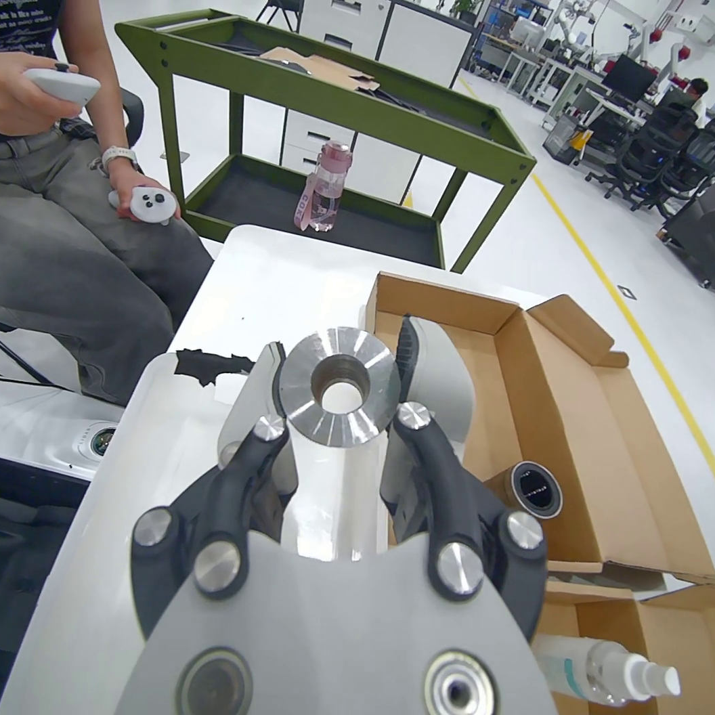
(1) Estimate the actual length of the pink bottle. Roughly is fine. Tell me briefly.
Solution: My estimate is 23 centimetres.
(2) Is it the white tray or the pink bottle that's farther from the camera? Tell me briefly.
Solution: The pink bottle, it's more distant.
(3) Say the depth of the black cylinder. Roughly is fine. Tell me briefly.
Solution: Somewhere near 30 centimetres.
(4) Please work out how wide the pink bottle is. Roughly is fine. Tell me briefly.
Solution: I'd put it at 10 centimetres.
